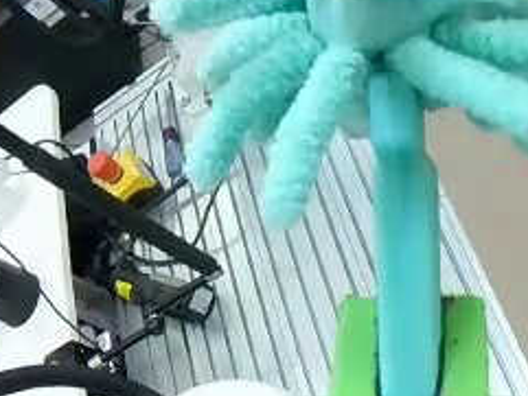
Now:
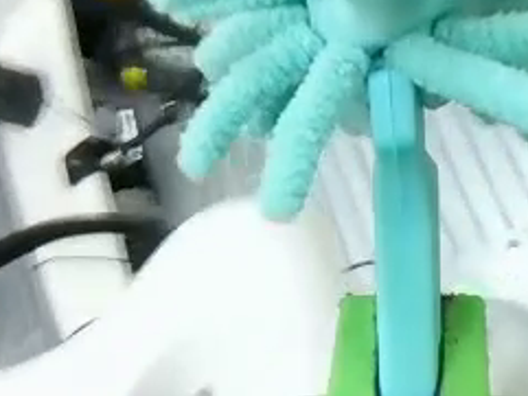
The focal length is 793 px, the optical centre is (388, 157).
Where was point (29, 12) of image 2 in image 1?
[30, 215]
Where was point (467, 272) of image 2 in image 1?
out of view
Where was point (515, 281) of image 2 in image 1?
out of view
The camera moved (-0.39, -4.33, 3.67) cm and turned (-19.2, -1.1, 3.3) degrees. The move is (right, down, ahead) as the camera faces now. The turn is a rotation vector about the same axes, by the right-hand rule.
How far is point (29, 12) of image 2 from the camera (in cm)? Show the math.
Match in image 1: (30, 215)
Lens distortion: too large to triangulate
Estimated depth ≈ 100.7 cm
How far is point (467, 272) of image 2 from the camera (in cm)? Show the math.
Match in image 1: out of view, so can't triangulate
Estimated depth ≈ 76.6 cm
